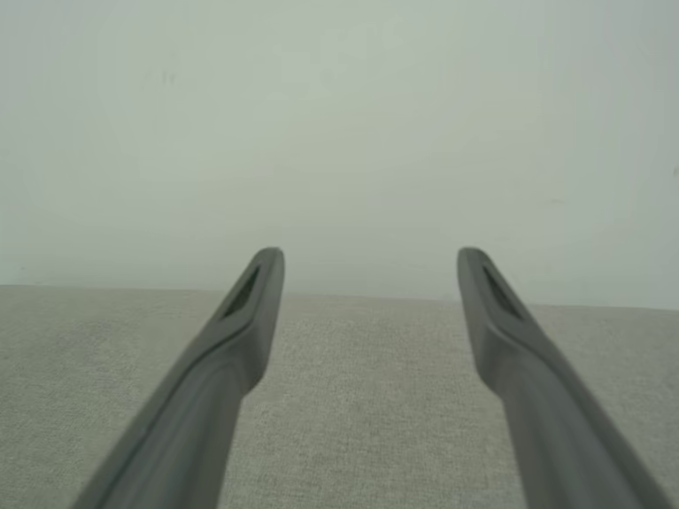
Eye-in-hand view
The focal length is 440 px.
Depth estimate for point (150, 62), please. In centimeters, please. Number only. 61.1
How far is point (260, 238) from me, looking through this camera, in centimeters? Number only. 68.1
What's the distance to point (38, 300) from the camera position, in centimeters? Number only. 54.4
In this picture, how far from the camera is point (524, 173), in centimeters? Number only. 56.8
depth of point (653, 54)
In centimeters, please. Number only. 48.4
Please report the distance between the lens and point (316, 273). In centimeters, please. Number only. 68.9
